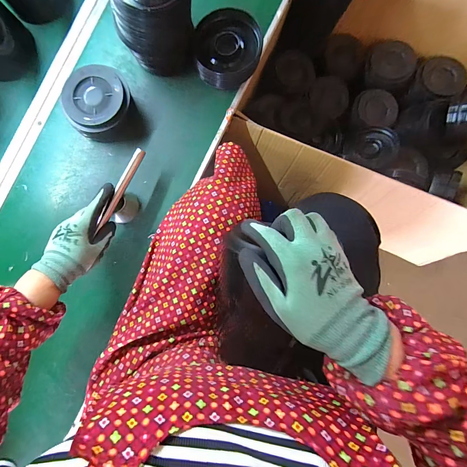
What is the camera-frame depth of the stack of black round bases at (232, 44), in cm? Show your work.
Edge pixels: (229, 7), (229, 91)
True span parallel to the image plane ≈ 15.5 cm
Apparent span = 91 - 7 = 84 px
Focal length ≈ 270 px
Distance from the camera = focal length * true span / apparent span = 270 * 15.5 / 84 = 49.8 cm
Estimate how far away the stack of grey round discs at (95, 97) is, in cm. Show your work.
Edge pixels: (95, 64), (95, 138)
True span parallel to the image plane ≈ 13.9 cm
Apparent span = 138 - 64 = 74 px
Distance from the camera = focal length * true span / apparent span = 270 * 13.9 / 74 = 50.7 cm
